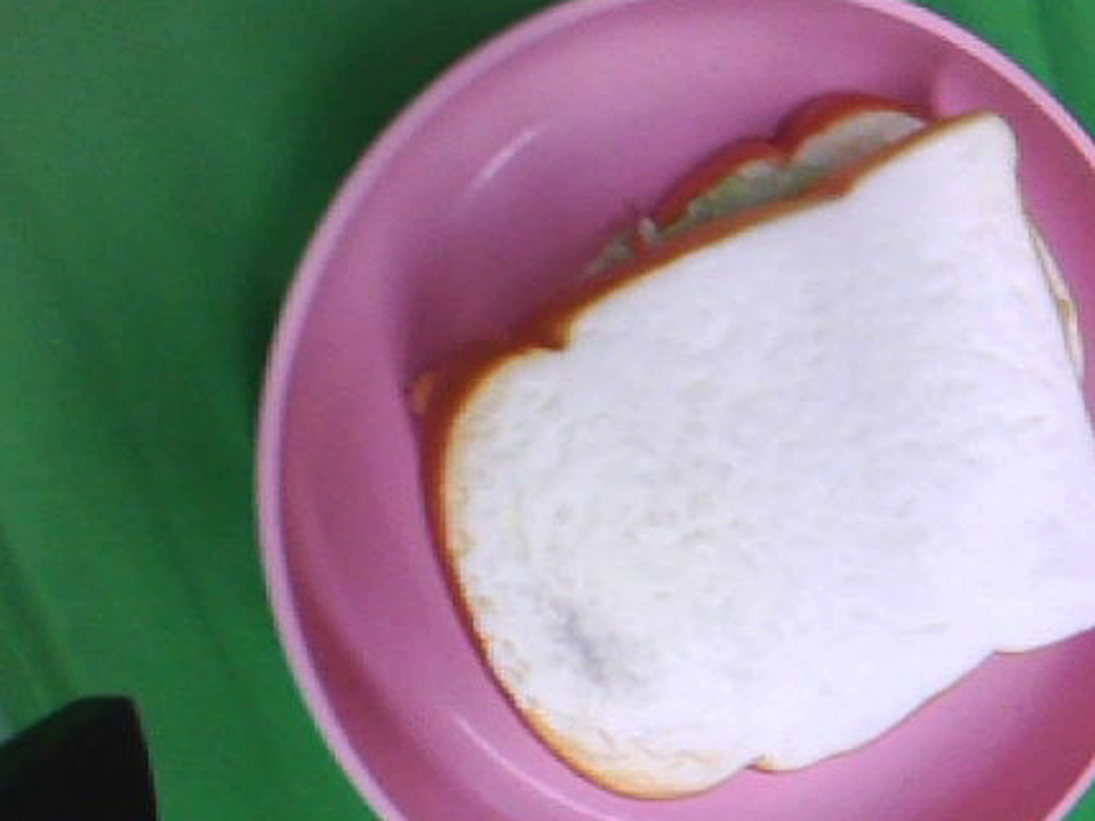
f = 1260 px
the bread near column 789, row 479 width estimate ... 13.2 centimetres
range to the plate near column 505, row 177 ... 26.1 centimetres
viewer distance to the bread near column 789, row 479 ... 24.6 centimetres
